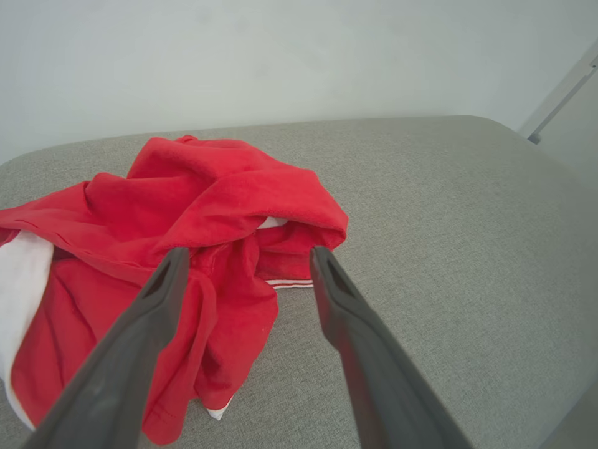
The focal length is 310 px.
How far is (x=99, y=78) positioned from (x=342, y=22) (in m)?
0.36

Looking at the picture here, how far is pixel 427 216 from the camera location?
0.36 meters

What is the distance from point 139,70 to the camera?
0.41m

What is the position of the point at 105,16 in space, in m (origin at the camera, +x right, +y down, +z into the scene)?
(-0.228, -0.247, 0.347)

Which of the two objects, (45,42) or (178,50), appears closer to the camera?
(45,42)

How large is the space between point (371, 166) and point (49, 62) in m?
0.42

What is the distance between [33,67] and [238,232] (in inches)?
15.65

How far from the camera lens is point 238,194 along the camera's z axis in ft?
0.56

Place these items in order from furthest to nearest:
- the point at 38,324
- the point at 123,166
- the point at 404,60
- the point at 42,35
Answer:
the point at 404,60 > the point at 42,35 > the point at 123,166 > the point at 38,324

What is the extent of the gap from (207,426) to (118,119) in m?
0.45

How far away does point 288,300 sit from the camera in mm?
239

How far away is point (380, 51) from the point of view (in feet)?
1.80

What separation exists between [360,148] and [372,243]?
0.522 ft

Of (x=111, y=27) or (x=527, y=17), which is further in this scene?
(x=527, y=17)

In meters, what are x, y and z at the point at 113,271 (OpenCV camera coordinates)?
(-0.096, 0.024, 0.147)

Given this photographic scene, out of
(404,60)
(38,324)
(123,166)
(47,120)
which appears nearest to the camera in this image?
(38,324)

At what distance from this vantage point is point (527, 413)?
247 mm

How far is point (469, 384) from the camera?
24.1 cm

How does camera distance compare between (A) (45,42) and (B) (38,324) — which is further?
(A) (45,42)

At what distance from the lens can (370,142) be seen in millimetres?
433

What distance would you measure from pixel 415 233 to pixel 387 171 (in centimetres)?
9.8

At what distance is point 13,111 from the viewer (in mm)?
370

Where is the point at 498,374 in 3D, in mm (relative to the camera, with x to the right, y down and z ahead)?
(162, 123, 256)
